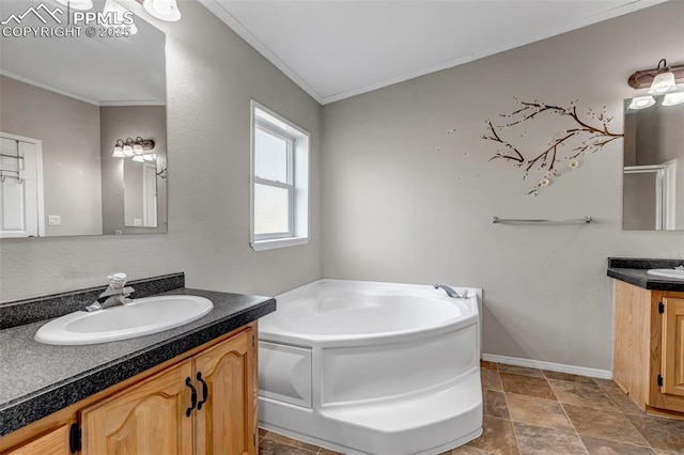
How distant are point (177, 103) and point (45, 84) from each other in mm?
593

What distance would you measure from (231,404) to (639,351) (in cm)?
258

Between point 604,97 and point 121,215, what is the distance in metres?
3.37

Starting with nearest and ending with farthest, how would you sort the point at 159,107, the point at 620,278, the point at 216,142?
the point at 159,107
the point at 216,142
the point at 620,278

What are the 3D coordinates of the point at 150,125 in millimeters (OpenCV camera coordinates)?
(-934, -497, 1582)

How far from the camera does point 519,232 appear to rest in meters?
2.77

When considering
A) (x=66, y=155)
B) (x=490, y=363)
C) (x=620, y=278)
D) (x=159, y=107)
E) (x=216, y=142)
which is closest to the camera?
(x=66, y=155)

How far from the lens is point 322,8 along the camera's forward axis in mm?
2064

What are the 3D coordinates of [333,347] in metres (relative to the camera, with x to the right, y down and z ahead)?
(-0.04, 0.66, 1.78)

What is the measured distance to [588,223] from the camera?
2586 mm

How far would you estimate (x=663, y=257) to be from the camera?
244cm

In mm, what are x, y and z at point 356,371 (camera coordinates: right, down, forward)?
(81, 804, 1817)

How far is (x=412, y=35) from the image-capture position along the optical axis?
8.15 ft

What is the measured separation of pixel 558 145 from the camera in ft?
8.70

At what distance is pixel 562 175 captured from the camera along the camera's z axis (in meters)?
2.64

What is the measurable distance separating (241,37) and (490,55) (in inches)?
82.5

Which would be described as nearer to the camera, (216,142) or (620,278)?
(216,142)

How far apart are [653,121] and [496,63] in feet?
4.06

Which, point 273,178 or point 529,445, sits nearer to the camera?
point 529,445

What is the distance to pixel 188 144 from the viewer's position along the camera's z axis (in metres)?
1.79

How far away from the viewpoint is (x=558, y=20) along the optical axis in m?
2.54

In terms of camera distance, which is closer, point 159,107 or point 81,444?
point 81,444

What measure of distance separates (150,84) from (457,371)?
94.5 inches
